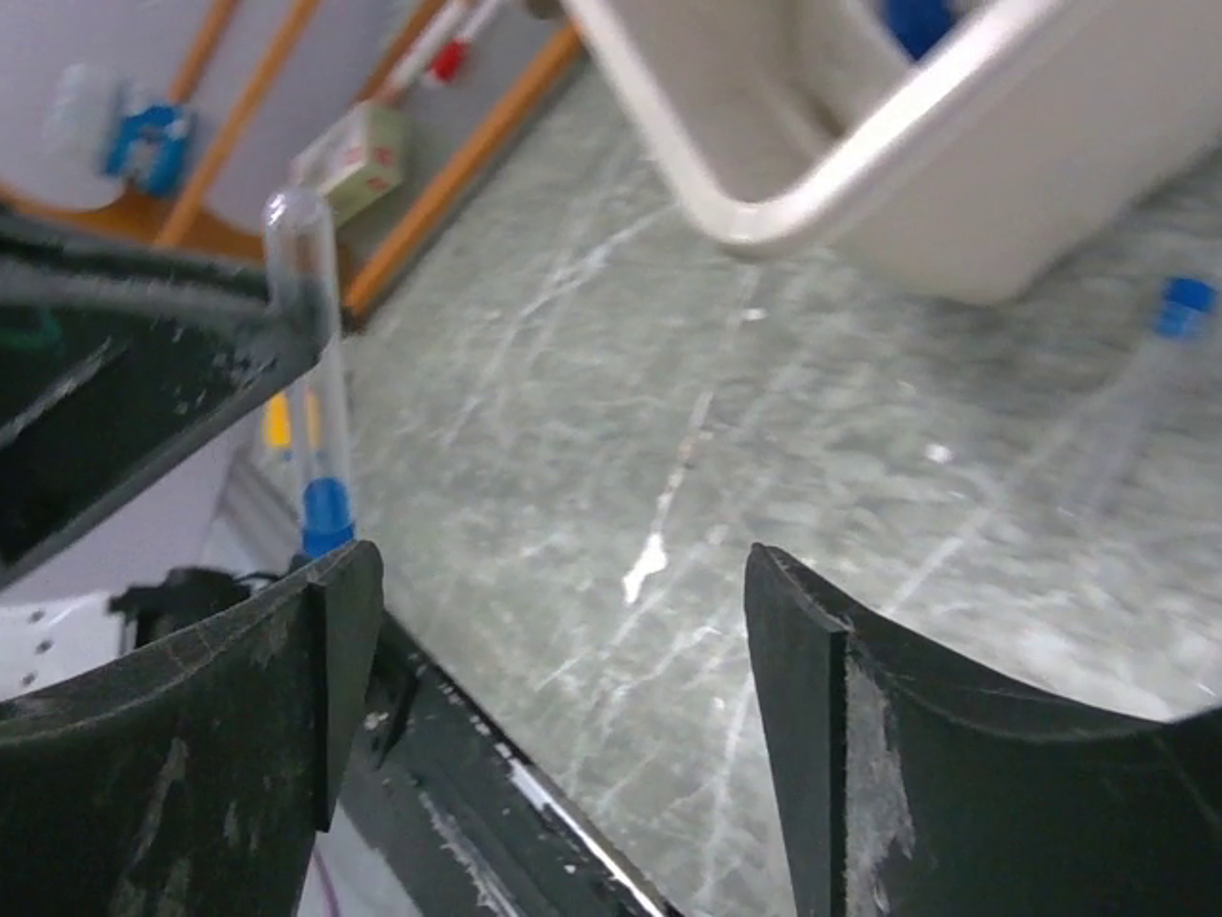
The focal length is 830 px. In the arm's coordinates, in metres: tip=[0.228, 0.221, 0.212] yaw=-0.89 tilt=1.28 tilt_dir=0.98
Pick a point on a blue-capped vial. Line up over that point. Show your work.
Blue-capped vial: at (1144, 390)
Spot straight below the gripper: (995, 625)
Gap right in the picture ~ 0.057 m
Gap up in the picture ~ 0.071 m
Picture right, in the arm's axes = (cos(yaw), sin(yaw)) = (cos(-0.89), sin(-0.89)) = (0.629, -0.777)
Picture up, in the arm's axes = (-sin(yaw), cos(yaw)) = (0.777, 0.629)
Move = gap right * picture right + gap up * picture up = 0.057 * (0.629, -0.777) + 0.071 * (0.777, 0.629) = (0.091, 0.000) m
Target = tip + move = (0.228, 0.221) + (0.091, 0.000) = (0.319, 0.221) m
Length of the move = sqrt(0.091**2 + 0.000**2) = 0.091 m
Lined up already (within 0.02 m)? 0.091 >= 0.02, so no
